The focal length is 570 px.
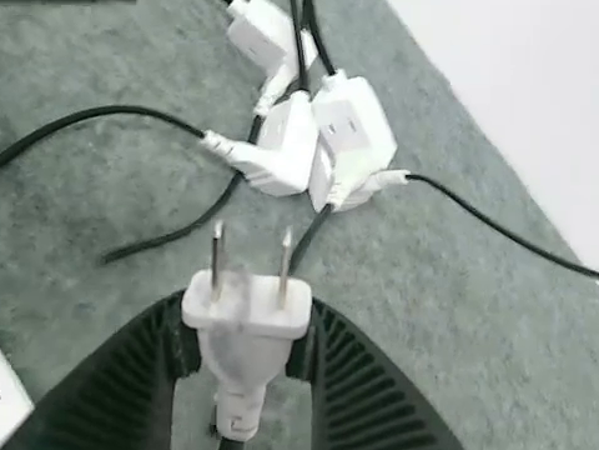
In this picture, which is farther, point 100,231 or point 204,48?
point 204,48

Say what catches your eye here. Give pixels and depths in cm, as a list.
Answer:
- white two-prong plug (247,345): 11.8 cm

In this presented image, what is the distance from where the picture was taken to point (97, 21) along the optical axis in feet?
0.918

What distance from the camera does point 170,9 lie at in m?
0.309

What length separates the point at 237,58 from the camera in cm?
32.7

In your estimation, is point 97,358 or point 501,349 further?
point 501,349

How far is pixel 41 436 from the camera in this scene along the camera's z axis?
8.1cm

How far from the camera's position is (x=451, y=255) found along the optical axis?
38.4 centimetres

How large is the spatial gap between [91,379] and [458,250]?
0.328m

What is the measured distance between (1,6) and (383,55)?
0.833 ft

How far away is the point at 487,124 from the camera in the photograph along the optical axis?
0.459 m

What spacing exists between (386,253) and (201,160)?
0.129 meters

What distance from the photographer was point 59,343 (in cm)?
22.7

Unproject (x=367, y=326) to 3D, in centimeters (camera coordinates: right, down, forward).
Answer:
(3.8, 5.7, 32.3)

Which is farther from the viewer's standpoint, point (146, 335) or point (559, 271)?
point (559, 271)

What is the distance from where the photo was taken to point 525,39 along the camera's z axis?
16.29 inches

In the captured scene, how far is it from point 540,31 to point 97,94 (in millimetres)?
310

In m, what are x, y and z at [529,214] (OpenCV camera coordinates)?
(0.178, -0.009, 0.452)
